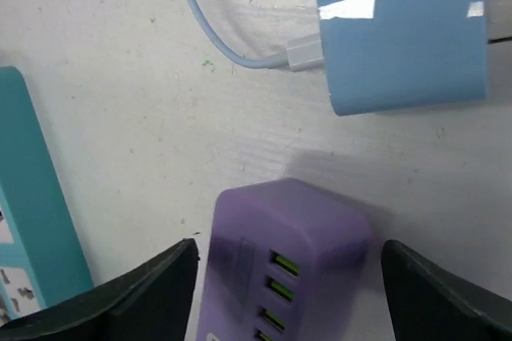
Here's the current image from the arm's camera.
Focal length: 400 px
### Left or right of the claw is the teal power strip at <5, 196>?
Left, as far as I can tell.

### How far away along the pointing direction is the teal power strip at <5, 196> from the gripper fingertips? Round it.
About 6 centimetres.

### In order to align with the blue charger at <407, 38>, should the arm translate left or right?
Easy: right.

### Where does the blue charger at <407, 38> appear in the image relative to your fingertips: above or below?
The blue charger at <407, 38> appears above the fingertips in the image.

